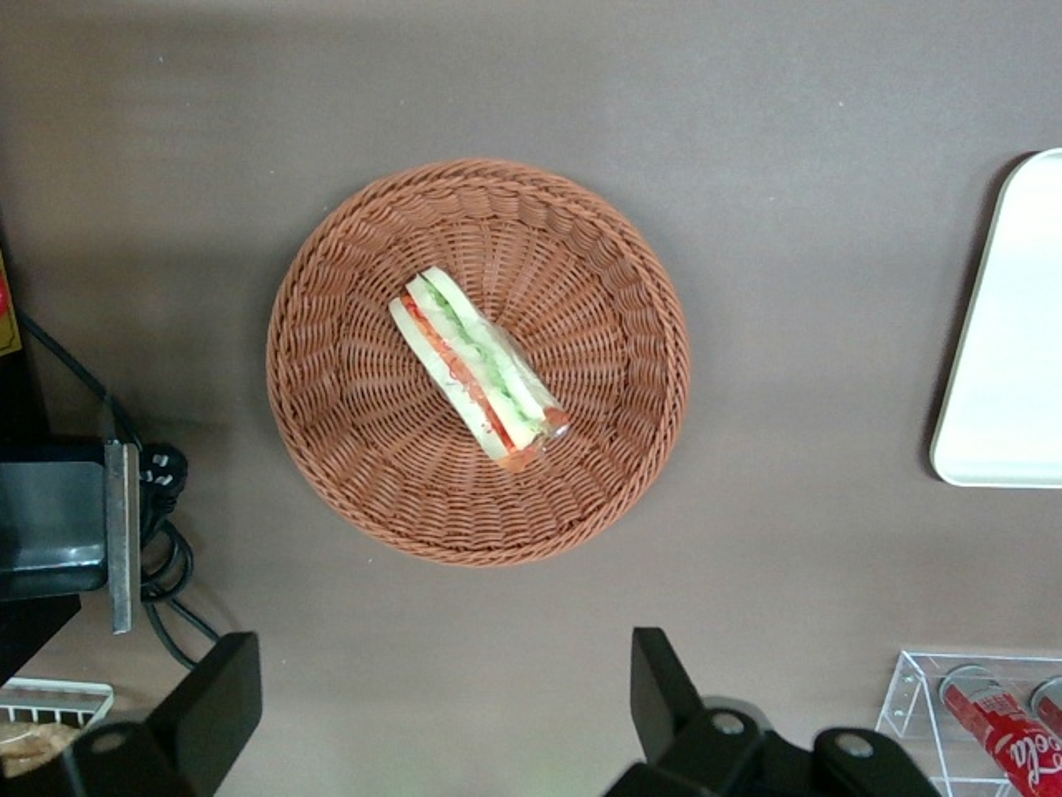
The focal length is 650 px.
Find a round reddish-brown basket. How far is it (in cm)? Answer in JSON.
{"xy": [334, 432], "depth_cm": 48.3}
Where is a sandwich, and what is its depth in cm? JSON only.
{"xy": [478, 371], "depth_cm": 41.4}
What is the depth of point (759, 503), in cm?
54.8
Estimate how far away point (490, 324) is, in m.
0.44
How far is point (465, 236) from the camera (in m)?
0.45
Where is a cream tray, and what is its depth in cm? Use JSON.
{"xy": [1004, 332], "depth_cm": 50.2}
